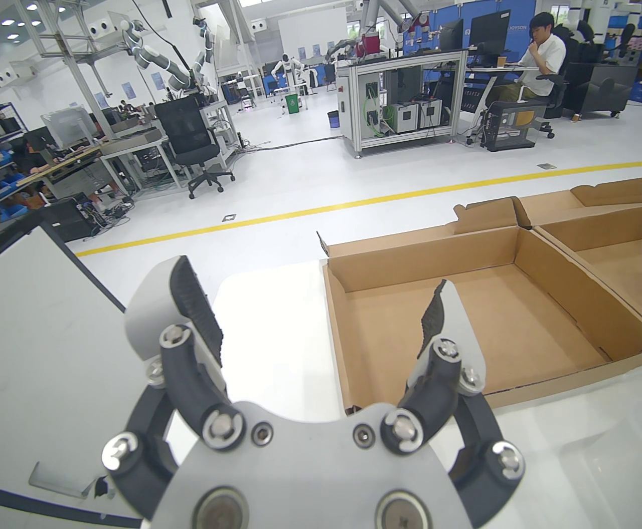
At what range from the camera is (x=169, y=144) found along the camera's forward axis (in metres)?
2.979

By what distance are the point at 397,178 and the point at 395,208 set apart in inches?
22.59

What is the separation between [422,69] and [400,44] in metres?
0.437

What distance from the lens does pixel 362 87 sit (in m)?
2.560

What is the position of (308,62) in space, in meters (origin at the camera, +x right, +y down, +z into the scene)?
(-0.094, -4.711, 5.309)

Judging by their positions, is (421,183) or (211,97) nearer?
(421,183)

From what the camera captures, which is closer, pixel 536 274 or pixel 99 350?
pixel 536 274

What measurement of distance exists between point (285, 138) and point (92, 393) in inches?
173.52

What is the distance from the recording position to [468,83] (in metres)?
2.601

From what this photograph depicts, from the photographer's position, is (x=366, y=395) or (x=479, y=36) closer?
(x=366, y=395)

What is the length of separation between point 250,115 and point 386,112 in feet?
12.880

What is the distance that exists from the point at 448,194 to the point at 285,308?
2.029 metres

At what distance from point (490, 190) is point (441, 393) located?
94.91 inches

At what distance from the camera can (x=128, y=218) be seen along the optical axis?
2.832m

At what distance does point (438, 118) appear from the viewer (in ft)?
9.016

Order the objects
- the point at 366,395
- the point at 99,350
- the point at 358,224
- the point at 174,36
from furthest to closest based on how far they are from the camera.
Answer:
the point at 174,36 → the point at 358,224 → the point at 99,350 → the point at 366,395

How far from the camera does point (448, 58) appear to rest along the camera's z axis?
233.8 cm

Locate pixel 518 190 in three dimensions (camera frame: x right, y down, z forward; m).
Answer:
(1.655, -0.625, 1.843)

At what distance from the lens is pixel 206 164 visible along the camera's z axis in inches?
126.51

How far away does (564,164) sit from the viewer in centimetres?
203.3

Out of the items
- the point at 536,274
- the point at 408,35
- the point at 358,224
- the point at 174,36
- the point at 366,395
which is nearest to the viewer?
the point at 366,395

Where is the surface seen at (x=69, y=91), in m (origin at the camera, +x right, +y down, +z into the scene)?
(-3.793, -2.754, 3.327)

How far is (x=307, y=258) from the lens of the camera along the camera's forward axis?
64.74 inches
